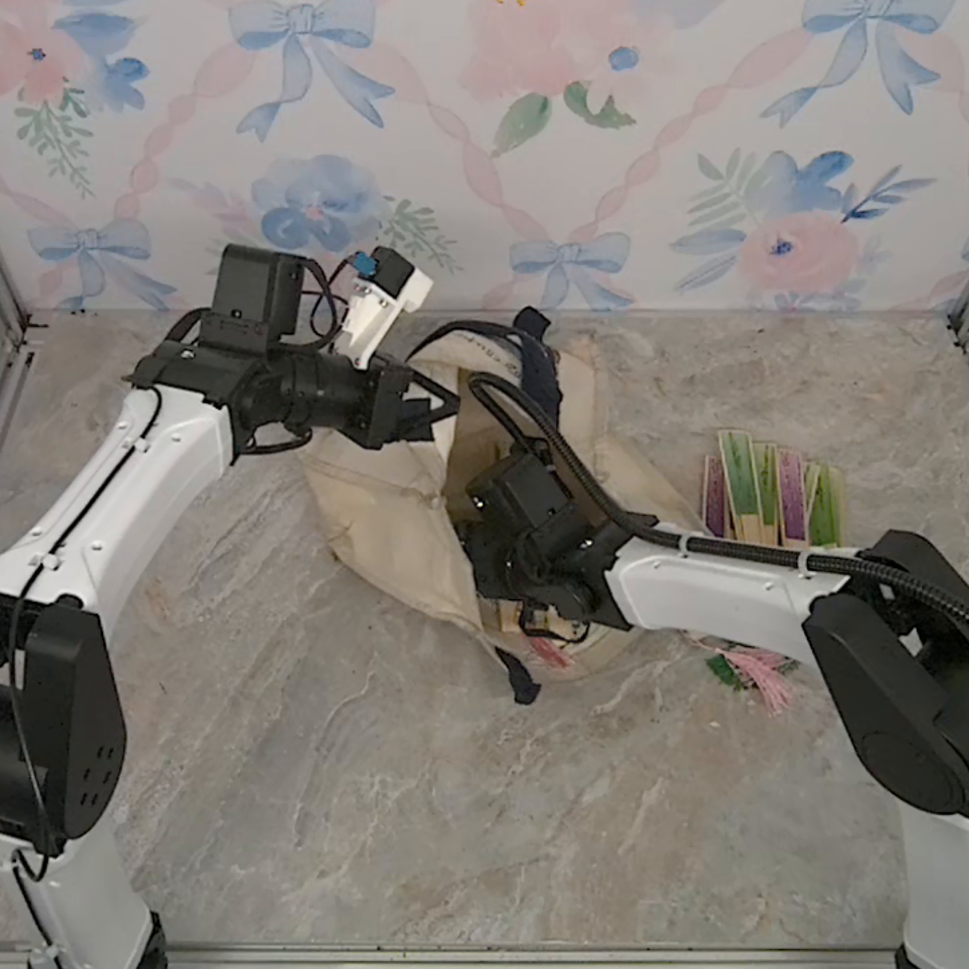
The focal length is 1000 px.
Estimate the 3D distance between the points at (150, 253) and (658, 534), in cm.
76.6
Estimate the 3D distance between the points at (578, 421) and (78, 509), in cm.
49.1
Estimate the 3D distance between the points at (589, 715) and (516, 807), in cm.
11.1
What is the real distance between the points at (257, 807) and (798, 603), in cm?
52.4
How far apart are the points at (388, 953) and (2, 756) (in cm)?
45.6
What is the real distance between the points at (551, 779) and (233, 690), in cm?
30.3
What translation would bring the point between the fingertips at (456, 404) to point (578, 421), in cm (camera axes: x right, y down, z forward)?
11.2, 1.4, 7.5
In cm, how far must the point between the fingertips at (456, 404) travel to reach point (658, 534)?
21.4
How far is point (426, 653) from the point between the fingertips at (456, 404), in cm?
27.0
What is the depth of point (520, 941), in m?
0.804
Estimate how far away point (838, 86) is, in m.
1.034
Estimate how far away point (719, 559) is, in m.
0.635
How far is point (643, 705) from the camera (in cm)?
92.5
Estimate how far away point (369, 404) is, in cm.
74.7
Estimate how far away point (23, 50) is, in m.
0.997
